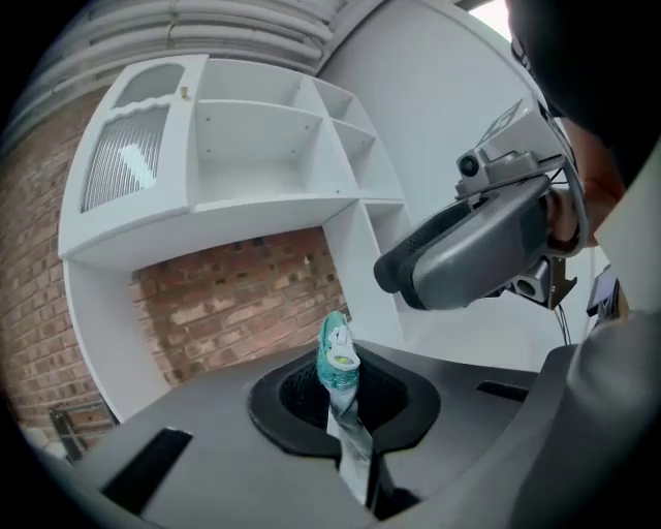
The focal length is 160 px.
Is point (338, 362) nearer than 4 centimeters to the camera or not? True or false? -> false
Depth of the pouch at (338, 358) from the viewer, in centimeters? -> approximately 8.0 centimeters
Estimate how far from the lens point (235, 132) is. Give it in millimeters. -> approximately 350 millimeters
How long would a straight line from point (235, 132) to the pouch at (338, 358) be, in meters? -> approximately 0.614 meters
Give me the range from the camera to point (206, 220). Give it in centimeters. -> approximately 25.0 centimeters
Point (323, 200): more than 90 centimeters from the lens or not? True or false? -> false
